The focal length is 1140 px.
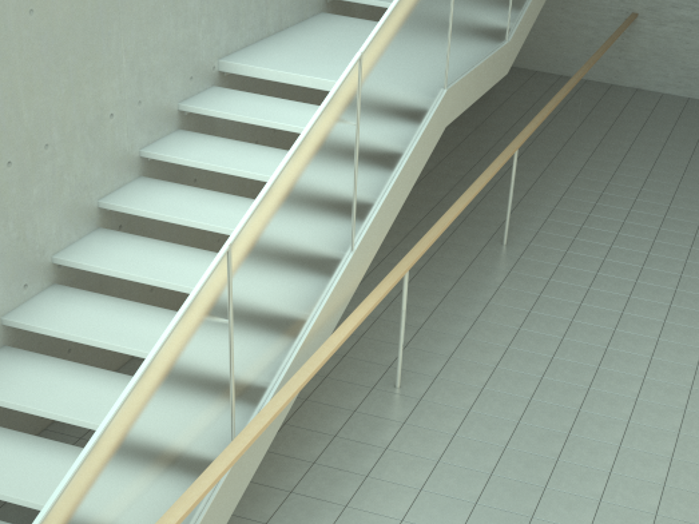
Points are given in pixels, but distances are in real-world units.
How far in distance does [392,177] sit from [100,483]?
314cm

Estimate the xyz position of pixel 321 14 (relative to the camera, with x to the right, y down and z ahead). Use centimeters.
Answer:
(-19, -186, 946)

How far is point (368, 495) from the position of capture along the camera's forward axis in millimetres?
6163

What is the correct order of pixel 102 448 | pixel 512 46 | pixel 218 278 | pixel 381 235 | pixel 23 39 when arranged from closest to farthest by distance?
1. pixel 102 448
2. pixel 218 278
3. pixel 23 39
4. pixel 381 235
5. pixel 512 46

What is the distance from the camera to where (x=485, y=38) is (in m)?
8.23

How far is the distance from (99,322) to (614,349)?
3.66m

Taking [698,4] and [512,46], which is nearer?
[512,46]

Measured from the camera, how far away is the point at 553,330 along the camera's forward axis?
818 centimetres

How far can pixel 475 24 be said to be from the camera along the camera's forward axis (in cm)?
789

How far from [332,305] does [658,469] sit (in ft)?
7.16

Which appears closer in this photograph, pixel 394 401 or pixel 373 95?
pixel 373 95

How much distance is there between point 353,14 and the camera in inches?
400

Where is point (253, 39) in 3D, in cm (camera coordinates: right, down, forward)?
(-64, -148, 844)

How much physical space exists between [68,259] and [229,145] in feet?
4.63

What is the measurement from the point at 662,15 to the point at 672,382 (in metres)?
7.78

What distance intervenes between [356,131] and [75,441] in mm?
2347

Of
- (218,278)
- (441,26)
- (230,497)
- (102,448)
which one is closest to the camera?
(102,448)

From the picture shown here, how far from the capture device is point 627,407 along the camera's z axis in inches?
284

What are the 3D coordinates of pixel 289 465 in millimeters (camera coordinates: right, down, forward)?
(-348, 1144, 6405)

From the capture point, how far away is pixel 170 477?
4696mm

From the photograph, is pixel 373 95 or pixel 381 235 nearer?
pixel 373 95

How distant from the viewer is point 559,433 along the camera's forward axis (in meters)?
6.86

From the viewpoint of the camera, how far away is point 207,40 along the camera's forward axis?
7.82 m
